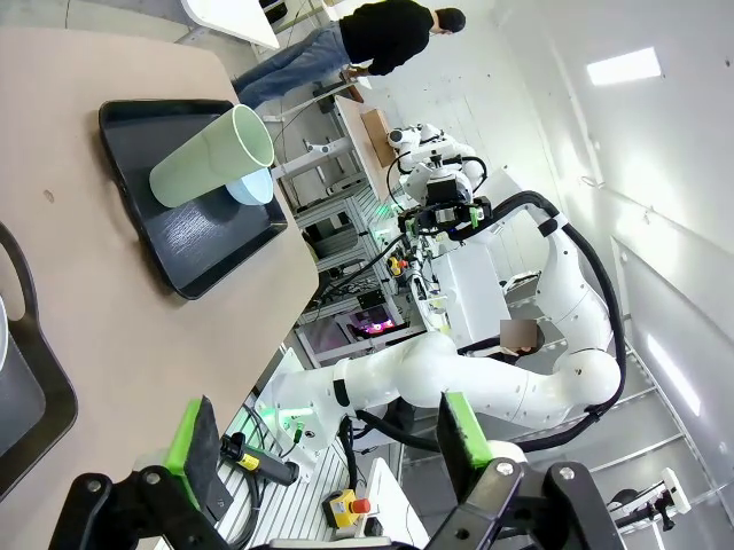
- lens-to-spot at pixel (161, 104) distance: 54 cm.
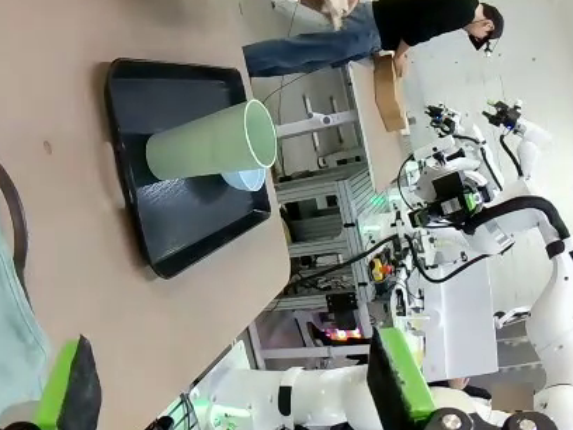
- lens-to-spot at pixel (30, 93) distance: 49 cm.
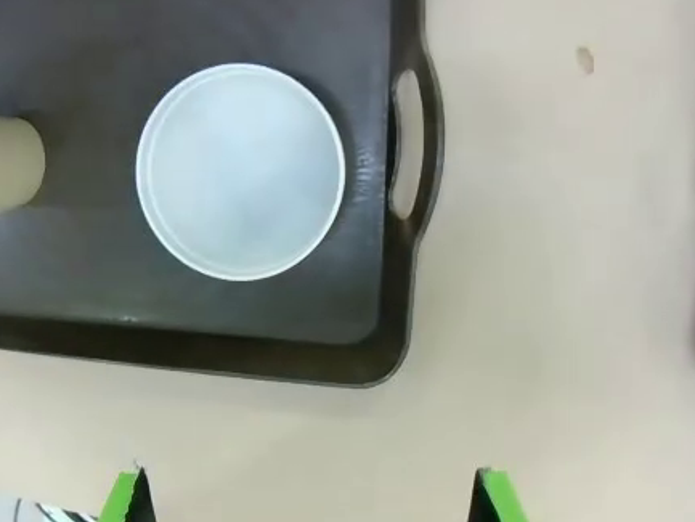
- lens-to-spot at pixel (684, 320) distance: 34 cm.
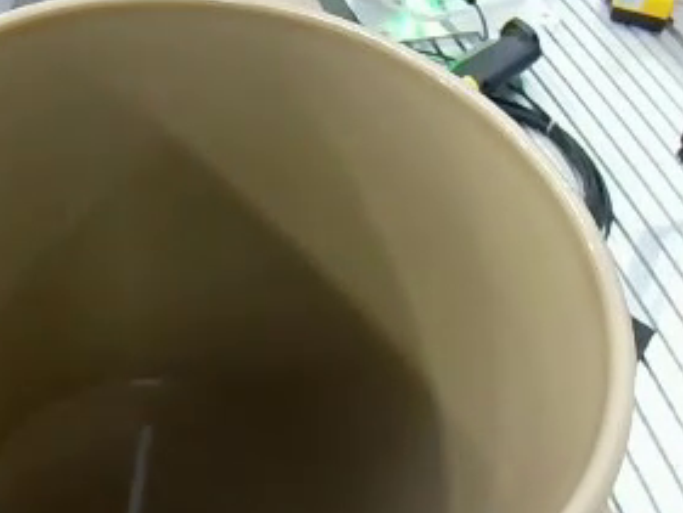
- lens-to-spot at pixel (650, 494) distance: 62 cm.
